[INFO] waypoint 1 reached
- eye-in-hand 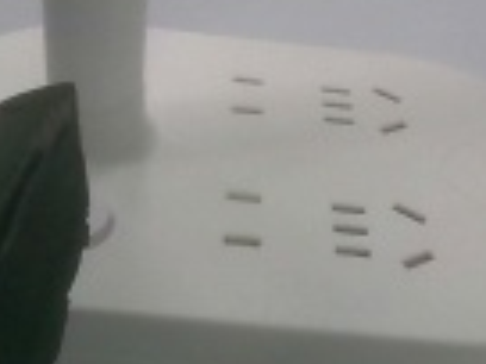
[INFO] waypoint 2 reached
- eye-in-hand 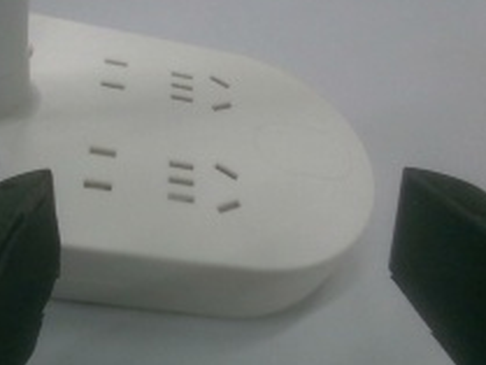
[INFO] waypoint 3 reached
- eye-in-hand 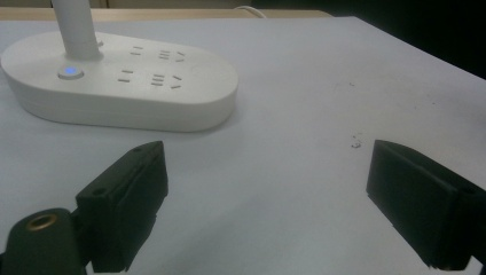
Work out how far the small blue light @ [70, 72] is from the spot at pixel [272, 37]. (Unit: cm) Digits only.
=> 30.3
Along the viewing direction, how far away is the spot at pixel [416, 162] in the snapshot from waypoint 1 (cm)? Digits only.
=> 19.5
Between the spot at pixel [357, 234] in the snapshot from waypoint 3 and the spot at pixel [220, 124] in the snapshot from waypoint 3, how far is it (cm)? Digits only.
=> 13.5
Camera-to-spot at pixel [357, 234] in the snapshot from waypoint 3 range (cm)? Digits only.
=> 16.8
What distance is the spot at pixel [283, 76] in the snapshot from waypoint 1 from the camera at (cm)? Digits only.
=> 21.3
